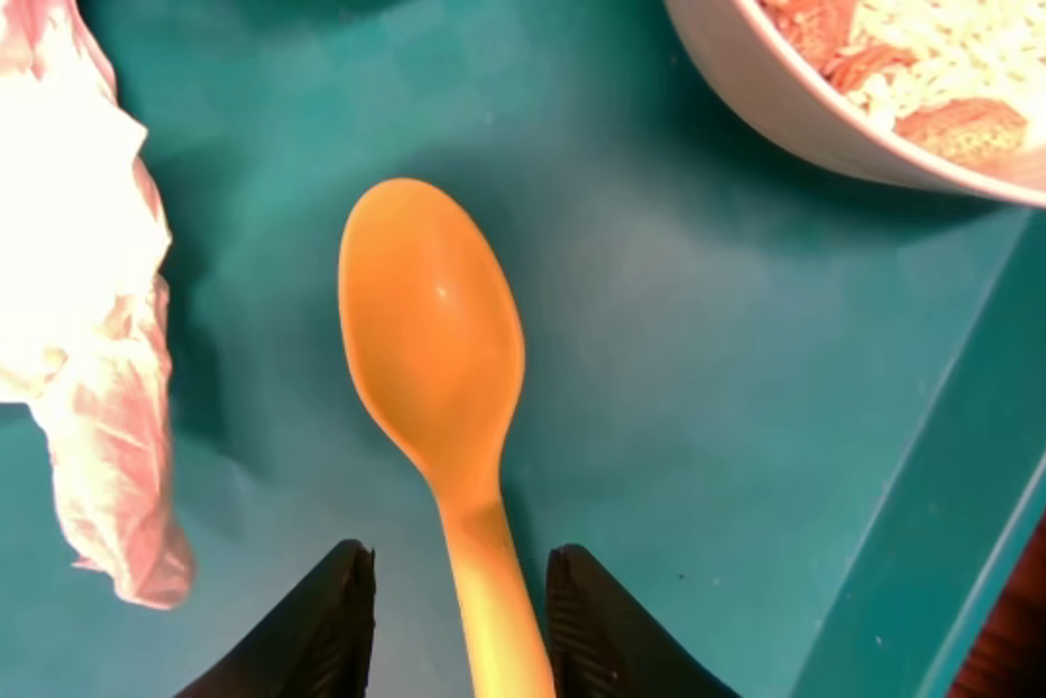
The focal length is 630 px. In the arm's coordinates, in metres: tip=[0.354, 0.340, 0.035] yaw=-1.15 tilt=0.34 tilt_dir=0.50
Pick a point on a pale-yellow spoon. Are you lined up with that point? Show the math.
Pale-yellow spoon: pixel (434, 330)
Where the gripper would land: (461, 512)
Offset right in the picture: about -0.005 m
Offset up in the picture: about 0.036 m
Picture right, in the arm's axes = (cos(yaw), sin(yaw)) = (cos(-1.15), sin(-1.15)) = (0.408, -0.913)
Picture up, in the arm's axes = (-sin(yaw), cos(yaw)) = (0.913, 0.408)
Move = offset right * picture right + offset up * picture up = -0.005 * (0.408, -0.913) + 0.036 * (0.913, 0.408) = (0.031, 0.019) m
Goal = tip + move = (0.354, 0.340) + (0.031, 0.019) = (0.385, 0.359) m
Length of the move = sqrt(0.031^2 + 0.019^2) = 0.036 m
Lined up (within 0.02 m)? 0.036 >= 0.02, so no
